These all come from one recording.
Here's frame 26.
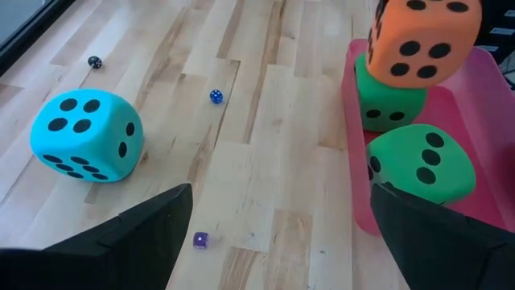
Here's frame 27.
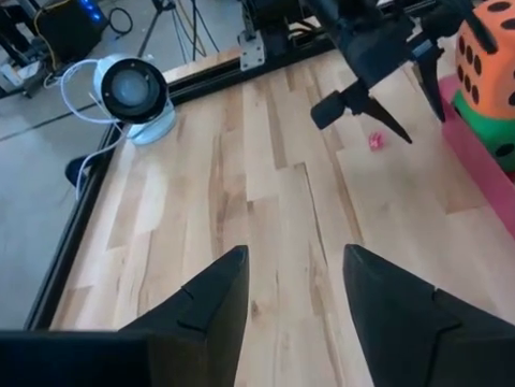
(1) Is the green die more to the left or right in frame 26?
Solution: right
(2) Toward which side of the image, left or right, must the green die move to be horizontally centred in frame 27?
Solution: left
